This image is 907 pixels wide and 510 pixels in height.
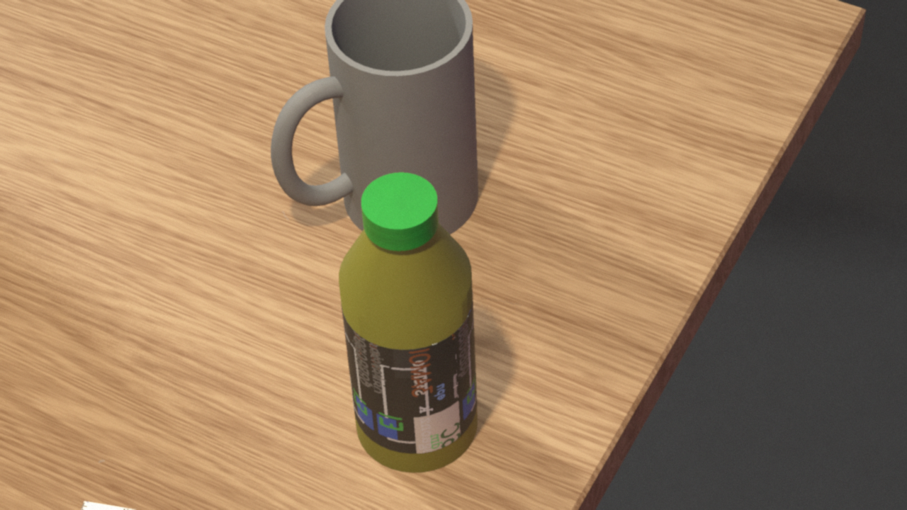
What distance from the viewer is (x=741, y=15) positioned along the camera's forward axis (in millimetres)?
1056

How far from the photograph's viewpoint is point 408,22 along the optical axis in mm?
933

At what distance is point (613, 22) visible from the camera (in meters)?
1.056

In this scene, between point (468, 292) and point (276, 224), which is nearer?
point (468, 292)

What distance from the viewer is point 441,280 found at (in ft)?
2.596

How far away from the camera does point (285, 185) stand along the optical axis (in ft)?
3.017

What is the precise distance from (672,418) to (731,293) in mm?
176

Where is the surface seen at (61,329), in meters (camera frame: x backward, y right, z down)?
(-0.931, -0.185, 0.035)

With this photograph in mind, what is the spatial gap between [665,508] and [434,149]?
105.2cm

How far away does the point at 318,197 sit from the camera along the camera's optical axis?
0.937 meters

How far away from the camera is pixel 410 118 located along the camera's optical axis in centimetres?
89.2

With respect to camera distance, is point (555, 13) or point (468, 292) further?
point (555, 13)

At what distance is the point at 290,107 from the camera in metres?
0.890

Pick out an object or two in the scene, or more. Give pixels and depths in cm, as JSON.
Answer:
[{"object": "mug", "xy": [392, 105], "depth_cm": 88.5}]

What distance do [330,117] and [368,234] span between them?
0.808 feet

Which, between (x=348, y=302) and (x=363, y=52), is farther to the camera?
(x=363, y=52)

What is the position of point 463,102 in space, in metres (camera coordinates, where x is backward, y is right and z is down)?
(-0.906, 0.005, -0.070)

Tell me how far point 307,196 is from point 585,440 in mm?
176
